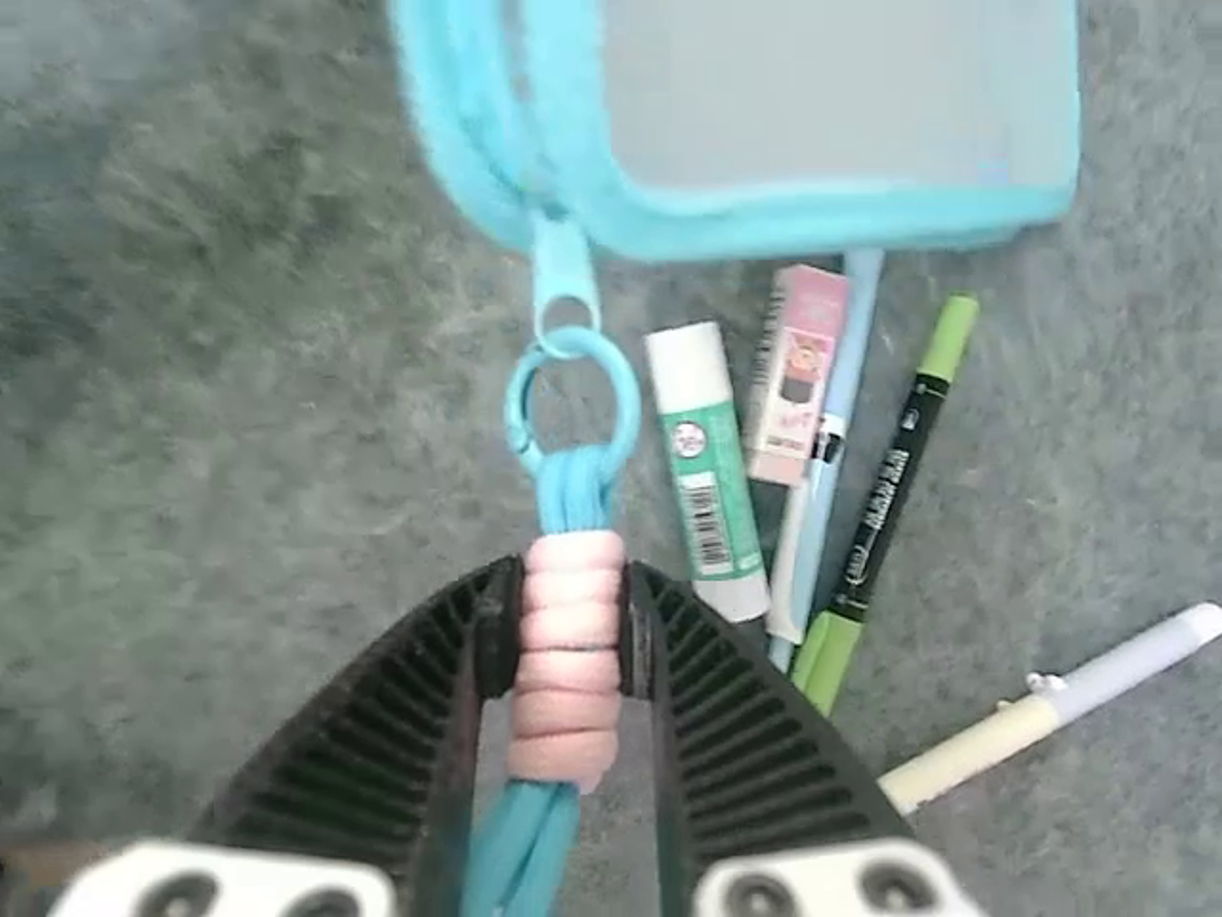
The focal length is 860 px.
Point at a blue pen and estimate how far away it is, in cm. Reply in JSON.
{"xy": [808, 507], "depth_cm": 24.9}
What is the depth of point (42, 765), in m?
0.21
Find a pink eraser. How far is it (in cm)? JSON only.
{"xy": [795, 354], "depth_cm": 23.6}
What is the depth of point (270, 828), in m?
0.08
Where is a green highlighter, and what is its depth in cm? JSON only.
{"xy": [825, 654], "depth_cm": 24.9}
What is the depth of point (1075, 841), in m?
0.28
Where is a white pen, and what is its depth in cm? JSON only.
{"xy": [1062, 698], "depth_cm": 26.8}
